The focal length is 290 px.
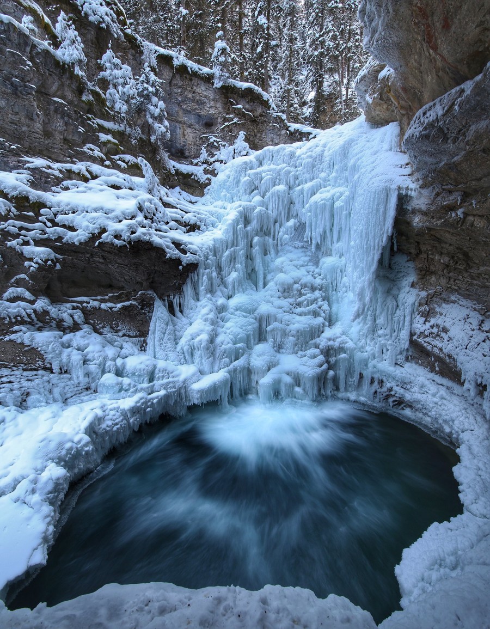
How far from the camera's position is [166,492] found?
4977mm

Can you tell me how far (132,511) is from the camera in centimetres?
455

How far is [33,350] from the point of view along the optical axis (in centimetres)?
575

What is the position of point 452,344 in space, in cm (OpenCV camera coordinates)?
(420, 61, 588)

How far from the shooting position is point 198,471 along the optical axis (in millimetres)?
5484

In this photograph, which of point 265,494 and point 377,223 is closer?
point 265,494

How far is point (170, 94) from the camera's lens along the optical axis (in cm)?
1206

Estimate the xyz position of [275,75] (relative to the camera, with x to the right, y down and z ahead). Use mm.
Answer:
(1993, -15482, 18750)

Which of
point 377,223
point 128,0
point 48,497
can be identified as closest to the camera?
point 48,497

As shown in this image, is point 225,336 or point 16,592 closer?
point 16,592

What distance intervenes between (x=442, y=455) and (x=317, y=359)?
10.4 feet

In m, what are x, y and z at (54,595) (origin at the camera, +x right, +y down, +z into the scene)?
(-2.16, 3.18, 3.28)

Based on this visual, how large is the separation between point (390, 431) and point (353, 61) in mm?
21263

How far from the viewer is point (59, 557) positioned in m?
3.70

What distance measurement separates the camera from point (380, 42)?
412cm

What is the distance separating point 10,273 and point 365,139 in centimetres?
912

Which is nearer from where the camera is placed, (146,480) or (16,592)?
(16,592)

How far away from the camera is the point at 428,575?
3.22 m

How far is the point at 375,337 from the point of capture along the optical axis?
7574mm

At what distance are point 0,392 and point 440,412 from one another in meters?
8.70

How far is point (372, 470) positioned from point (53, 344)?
267 inches

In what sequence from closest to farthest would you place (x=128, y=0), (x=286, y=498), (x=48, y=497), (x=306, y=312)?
(x=48, y=497) < (x=286, y=498) < (x=306, y=312) < (x=128, y=0)

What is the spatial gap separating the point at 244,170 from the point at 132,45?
223 inches
